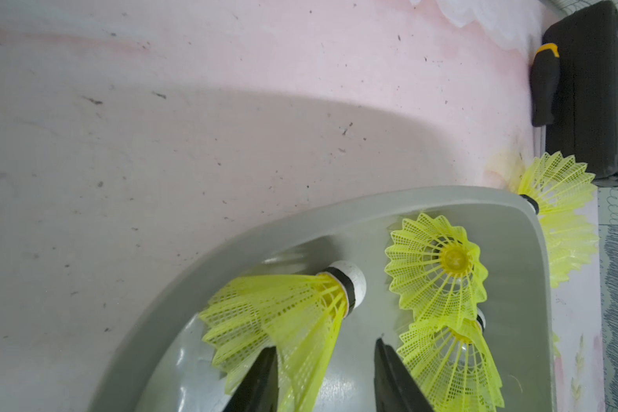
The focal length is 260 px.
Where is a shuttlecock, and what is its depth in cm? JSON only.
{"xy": [435, 269], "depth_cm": 17.4}
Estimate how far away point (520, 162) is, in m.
0.303
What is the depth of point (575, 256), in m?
0.267
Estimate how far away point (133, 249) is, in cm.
10.8
